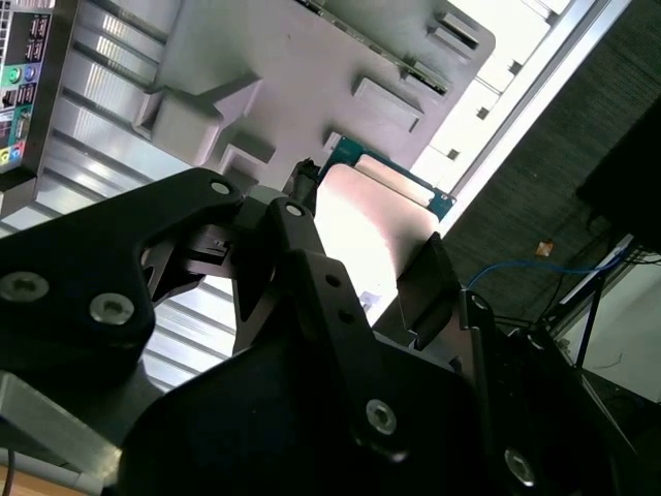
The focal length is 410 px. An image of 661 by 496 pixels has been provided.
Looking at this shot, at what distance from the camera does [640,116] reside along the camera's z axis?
3.604 feet

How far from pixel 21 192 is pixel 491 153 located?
1.317ft

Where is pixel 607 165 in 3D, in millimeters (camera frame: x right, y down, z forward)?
(788, -226, 1145)

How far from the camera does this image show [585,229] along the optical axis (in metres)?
1.262

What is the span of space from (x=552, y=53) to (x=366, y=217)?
265mm

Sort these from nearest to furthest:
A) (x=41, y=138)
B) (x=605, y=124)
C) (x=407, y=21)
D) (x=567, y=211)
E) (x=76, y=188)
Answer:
(x=407, y=21) → (x=41, y=138) → (x=76, y=188) → (x=605, y=124) → (x=567, y=211)

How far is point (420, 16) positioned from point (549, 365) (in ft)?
0.900

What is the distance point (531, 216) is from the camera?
4.121 feet

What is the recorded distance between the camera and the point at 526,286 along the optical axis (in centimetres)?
137.2

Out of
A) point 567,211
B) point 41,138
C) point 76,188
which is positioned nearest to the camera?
point 41,138

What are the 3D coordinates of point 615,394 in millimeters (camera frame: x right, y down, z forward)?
(1058, 551, 1497)

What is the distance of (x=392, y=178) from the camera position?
0.155 m

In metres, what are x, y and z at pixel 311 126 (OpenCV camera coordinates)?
(-0.015, -0.098, 0.335)

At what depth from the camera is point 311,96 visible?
0.325 m

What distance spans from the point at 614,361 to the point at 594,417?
5.133ft

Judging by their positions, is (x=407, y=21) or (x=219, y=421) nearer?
(x=219, y=421)

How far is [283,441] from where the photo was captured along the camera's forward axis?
0.063m

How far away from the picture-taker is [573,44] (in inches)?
12.07

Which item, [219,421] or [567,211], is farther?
[567,211]

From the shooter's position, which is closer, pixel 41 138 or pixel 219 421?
pixel 219 421

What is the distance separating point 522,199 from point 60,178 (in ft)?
3.932

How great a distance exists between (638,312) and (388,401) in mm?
1521

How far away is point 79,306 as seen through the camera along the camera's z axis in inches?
2.45
